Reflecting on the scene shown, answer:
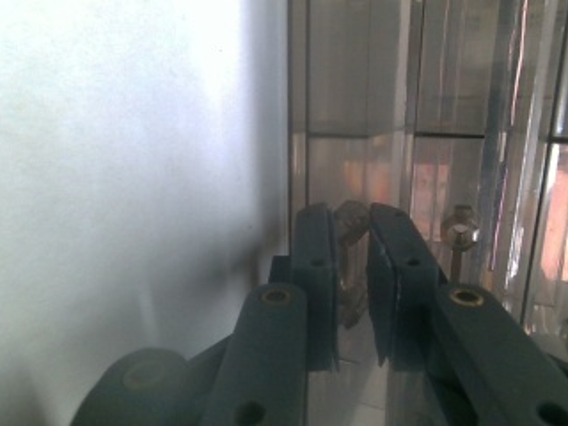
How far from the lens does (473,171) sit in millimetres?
96

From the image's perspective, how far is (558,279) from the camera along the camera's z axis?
90 mm

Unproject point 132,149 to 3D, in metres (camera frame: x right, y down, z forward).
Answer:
(-0.027, -0.011, 0.072)

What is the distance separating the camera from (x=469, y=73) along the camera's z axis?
0.092 meters

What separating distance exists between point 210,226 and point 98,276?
0.096ft

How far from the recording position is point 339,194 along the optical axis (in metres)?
0.102

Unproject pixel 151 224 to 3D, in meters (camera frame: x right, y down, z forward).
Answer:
(-0.026, 0.002, 0.077)

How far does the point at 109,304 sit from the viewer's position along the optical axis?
71mm

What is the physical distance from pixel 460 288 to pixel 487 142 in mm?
45

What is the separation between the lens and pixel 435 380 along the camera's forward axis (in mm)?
64

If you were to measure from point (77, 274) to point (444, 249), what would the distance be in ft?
0.257

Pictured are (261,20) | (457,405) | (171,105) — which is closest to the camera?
(457,405)

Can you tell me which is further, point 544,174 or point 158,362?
point 544,174

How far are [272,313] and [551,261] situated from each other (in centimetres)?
7.4

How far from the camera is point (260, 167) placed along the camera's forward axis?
0.108m

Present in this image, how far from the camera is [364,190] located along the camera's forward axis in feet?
0.323

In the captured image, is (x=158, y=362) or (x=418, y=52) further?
(x=418, y=52)

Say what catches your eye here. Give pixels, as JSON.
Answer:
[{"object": "faceted drawer knob", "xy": [350, 233]}]
